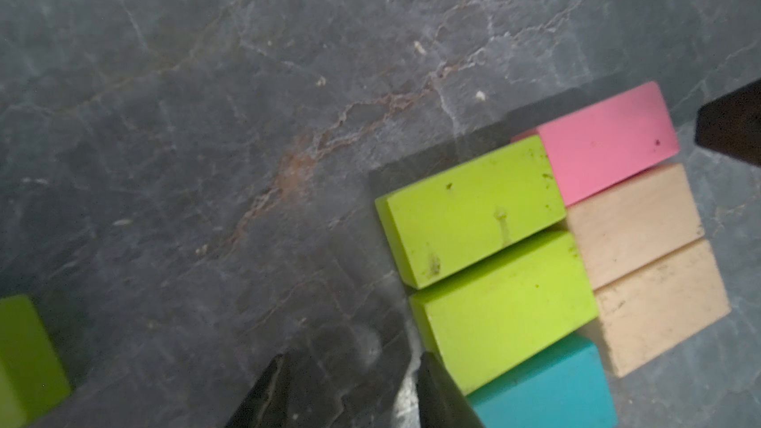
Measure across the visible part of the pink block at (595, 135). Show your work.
Actual size ~ 2.9 cm
Opposite edges: (583, 108), (616, 183)
Size in the image = sqrt((616 - 583)**2 + (183 - 108)**2) = 82 px
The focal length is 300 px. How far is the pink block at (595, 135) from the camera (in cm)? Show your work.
Distance from the camera = focal length * actual size / size in the image = 300 * 2.9 / 82 = 10.6 cm
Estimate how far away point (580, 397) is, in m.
0.10
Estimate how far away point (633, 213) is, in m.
0.11
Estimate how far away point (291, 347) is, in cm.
9.7
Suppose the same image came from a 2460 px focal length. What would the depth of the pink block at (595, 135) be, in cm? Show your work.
Distance from the camera = focal length * actual size / size in the image = 2460 * 2.9 / 82 = 87.0 cm
